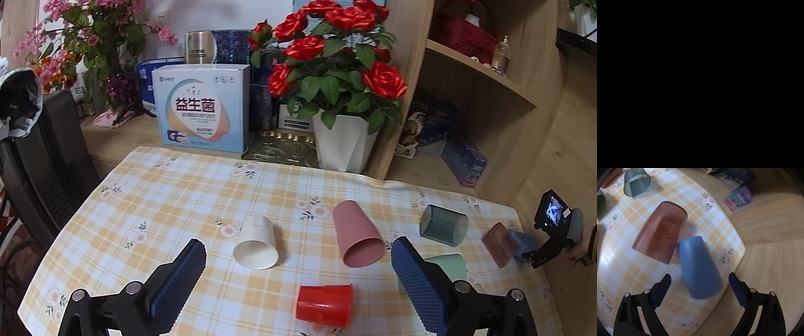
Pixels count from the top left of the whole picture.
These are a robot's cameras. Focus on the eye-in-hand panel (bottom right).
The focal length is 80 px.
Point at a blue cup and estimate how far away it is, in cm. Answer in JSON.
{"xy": [699, 267], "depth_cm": 12.3}
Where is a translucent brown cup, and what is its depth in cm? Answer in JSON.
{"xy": [660, 232], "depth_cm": 9.4}
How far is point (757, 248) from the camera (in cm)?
23.4
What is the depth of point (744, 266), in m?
0.240
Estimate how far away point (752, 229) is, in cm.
21.5
